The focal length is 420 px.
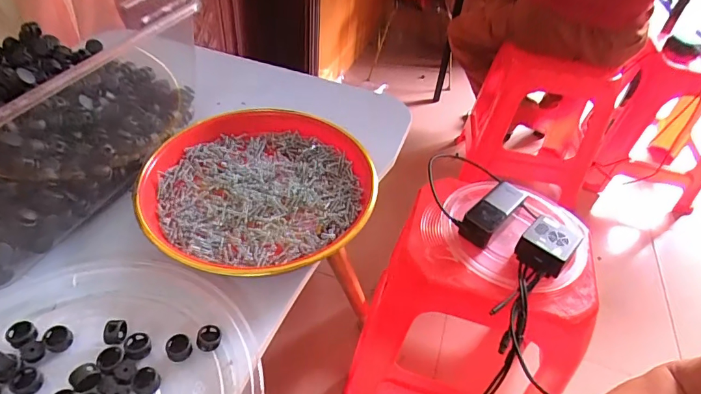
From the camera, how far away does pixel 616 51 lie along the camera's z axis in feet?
4.042

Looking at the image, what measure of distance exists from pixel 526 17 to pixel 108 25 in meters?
1.055

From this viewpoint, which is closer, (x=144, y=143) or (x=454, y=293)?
(x=144, y=143)

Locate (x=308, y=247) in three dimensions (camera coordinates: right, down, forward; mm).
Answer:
(-37, 44, 374)

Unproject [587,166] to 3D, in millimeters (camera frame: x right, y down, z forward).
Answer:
(795, -104, 1423)

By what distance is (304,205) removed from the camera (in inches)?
16.11

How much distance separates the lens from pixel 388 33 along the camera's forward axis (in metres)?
2.099

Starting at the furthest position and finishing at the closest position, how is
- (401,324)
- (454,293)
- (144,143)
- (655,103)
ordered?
(655,103), (401,324), (454,293), (144,143)

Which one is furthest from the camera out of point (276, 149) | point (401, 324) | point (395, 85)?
point (395, 85)

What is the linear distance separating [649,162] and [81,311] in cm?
180.9

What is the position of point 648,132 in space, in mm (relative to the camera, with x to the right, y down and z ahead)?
(1054, -229, 1501)

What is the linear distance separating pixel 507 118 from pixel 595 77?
10.80 inches

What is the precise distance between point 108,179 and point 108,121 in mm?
58

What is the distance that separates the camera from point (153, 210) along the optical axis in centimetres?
39.0

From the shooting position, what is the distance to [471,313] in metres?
0.661

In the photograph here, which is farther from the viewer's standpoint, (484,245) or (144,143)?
(484,245)

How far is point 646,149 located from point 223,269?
166.9 centimetres

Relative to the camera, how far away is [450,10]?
2.142 meters

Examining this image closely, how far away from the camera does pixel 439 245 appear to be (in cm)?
70.5

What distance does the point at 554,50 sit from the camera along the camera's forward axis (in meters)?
1.218

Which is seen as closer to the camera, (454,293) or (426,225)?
(454,293)

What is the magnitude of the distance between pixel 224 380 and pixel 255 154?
0.773 ft

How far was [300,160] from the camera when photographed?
0.453m
